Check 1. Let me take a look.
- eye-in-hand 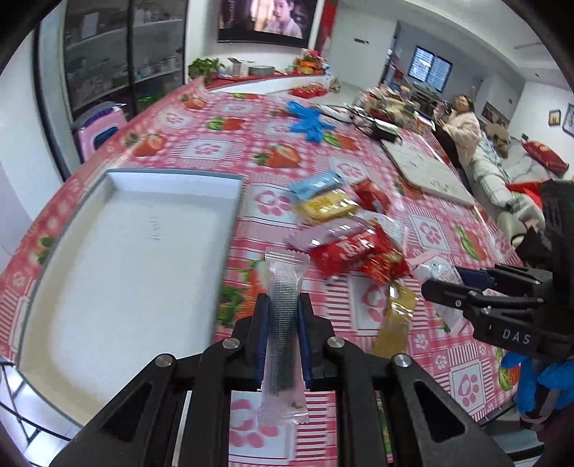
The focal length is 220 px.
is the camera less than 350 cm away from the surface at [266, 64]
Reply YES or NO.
YES.

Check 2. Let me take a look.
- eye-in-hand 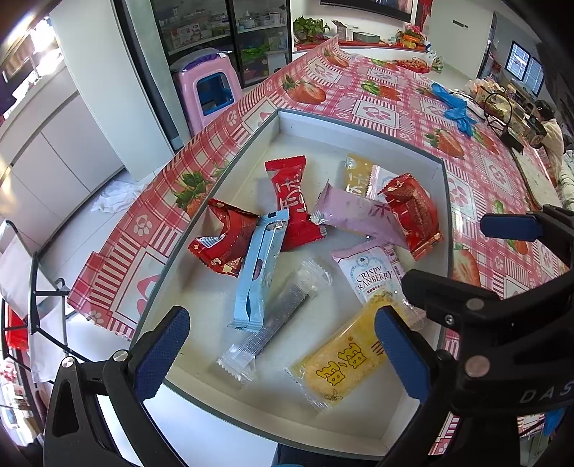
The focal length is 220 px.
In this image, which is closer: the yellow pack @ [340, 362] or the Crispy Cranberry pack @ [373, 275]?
yellow pack

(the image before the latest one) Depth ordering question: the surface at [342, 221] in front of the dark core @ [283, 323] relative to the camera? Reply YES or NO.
NO.

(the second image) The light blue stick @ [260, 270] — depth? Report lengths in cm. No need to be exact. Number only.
15

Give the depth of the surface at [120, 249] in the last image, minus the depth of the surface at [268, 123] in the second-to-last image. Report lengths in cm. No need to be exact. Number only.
-29

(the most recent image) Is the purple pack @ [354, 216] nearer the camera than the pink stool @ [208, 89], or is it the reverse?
purple pack

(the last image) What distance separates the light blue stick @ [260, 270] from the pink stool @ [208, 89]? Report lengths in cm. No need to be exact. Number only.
130

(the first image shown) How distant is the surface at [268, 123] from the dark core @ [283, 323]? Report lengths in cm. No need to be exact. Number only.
45

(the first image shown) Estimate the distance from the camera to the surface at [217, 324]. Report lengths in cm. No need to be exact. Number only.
17

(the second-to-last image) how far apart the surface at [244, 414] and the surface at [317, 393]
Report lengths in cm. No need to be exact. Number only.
6

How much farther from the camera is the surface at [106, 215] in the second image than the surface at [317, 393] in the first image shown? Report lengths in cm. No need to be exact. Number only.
76

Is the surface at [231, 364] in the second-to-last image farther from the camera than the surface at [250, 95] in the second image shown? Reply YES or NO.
NO.

